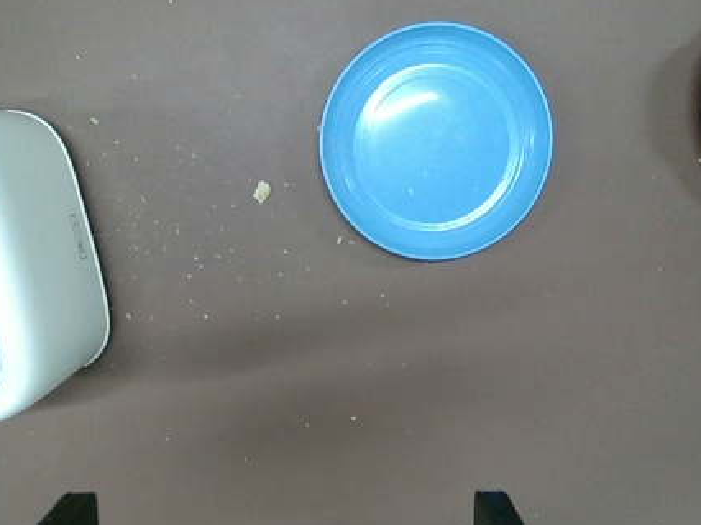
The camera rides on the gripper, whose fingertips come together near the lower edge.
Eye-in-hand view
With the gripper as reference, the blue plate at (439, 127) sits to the right.
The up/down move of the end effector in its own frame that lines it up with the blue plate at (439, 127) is 0.147 m up.
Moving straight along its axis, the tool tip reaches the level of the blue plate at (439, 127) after 0.402 m.
